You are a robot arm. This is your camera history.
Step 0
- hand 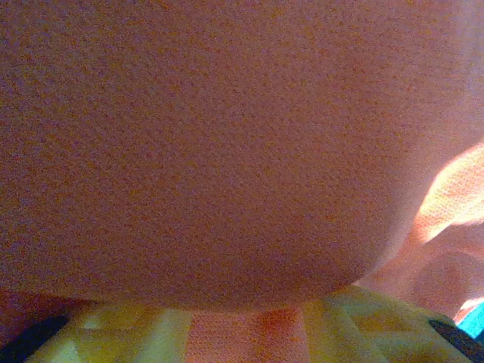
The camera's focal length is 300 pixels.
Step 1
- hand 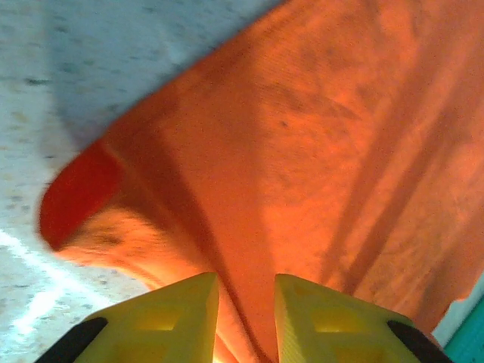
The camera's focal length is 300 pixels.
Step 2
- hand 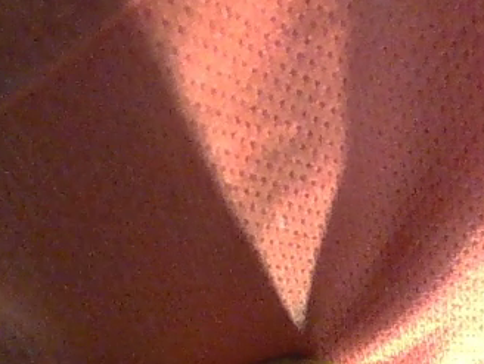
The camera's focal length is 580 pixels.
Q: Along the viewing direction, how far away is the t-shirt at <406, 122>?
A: 0.077 metres
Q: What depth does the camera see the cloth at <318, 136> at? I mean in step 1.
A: 0.185 metres
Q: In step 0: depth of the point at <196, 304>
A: 0.074 metres
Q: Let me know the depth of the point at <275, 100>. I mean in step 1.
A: 0.157 metres
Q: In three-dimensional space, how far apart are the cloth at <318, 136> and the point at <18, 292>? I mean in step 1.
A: 0.172 metres
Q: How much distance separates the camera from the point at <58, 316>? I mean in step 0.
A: 0.064 metres
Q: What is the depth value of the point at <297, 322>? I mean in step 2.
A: 0.086 metres
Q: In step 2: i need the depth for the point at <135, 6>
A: 0.061 metres
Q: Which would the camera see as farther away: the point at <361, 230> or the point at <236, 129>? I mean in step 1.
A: The point at <361, 230>
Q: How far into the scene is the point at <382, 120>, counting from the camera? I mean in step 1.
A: 0.216 metres
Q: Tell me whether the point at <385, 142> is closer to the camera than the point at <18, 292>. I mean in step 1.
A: No
